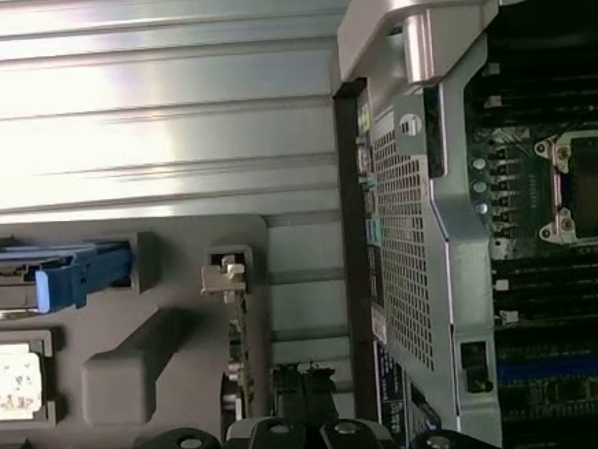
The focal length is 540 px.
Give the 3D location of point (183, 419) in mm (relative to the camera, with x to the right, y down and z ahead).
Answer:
(-79, 133, 364)

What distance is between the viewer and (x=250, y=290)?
0.329 metres

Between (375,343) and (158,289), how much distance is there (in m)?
0.150

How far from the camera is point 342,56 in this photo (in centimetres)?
30.9

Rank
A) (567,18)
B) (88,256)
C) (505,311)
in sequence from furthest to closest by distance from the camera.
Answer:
(505,311) > (567,18) > (88,256)

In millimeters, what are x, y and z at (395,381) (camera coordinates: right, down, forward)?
(64, 104, 361)

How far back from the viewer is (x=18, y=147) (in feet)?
1.178

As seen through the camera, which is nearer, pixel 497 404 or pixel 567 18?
pixel 497 404

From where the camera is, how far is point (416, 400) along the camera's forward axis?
1.118ft

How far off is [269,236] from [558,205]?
19.1 cm

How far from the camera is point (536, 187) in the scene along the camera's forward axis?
36.2 cm

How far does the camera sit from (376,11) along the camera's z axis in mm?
222

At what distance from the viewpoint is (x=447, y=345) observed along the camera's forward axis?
0.212 meters

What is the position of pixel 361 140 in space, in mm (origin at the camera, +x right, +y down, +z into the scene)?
(39, -53, 343)

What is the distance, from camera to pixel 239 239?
0.365 m

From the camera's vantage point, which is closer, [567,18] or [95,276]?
[95,276]

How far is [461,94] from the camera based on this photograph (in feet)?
0.729

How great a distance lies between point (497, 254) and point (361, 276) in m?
0.091

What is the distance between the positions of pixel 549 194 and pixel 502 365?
0.385 ft

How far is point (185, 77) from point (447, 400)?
262 millimetres

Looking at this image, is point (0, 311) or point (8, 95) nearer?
point (0, 311)

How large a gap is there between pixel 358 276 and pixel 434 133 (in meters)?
0.154

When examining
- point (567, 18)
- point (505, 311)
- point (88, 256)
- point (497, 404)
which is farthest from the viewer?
point (505, 311)
